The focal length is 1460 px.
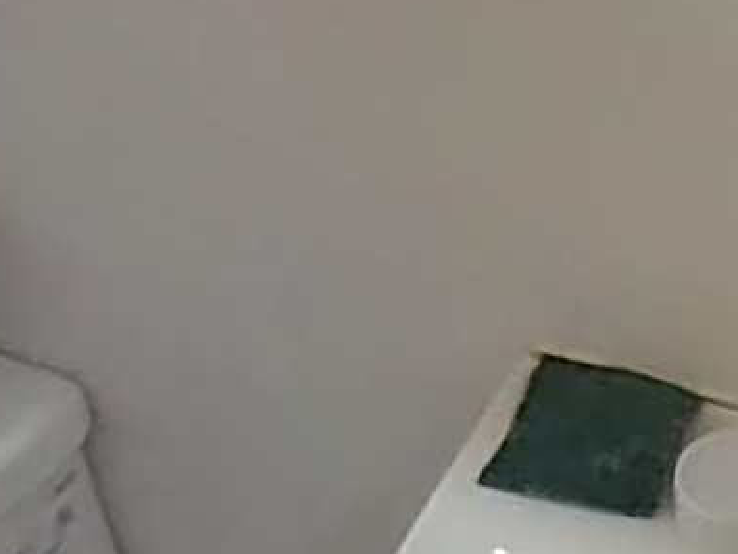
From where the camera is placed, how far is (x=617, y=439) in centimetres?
56.1

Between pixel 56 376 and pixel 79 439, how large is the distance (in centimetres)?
3.8

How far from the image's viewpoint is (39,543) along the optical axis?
0.835m

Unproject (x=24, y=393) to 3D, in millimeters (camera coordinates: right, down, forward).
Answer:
(-189, 64, 809)

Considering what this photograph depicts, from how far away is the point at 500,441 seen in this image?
58.3cm

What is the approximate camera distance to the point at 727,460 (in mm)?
541

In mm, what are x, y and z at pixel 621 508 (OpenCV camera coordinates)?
(96, 88, 549)

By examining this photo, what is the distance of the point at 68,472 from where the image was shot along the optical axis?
82.7 centimetres

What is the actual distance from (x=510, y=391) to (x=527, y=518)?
2.68 inches

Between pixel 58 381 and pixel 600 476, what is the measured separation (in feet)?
1.201

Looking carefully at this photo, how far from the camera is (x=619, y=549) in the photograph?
21.25 inches

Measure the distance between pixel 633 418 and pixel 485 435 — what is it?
0.060 metres

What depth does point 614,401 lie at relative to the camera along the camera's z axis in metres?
0.573

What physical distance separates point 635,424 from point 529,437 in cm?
4.5

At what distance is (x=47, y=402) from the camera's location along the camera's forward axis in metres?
0.803

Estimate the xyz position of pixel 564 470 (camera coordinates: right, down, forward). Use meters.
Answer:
(0.076, 0.075, 0.564)

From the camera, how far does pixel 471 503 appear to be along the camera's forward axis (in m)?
0.559
